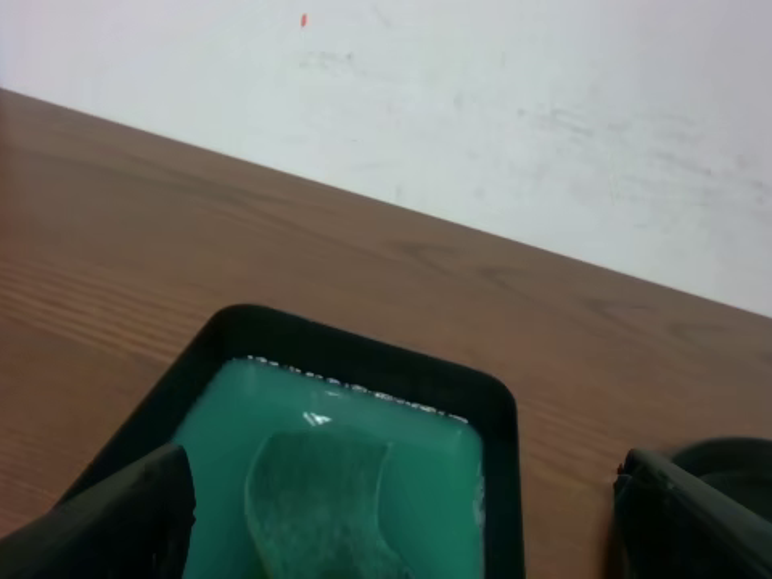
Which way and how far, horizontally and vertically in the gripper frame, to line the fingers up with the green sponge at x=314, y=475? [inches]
Left: 1.8 in and down: 4.9 in.

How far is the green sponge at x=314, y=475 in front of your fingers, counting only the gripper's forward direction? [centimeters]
Approx. 12.1 cm.

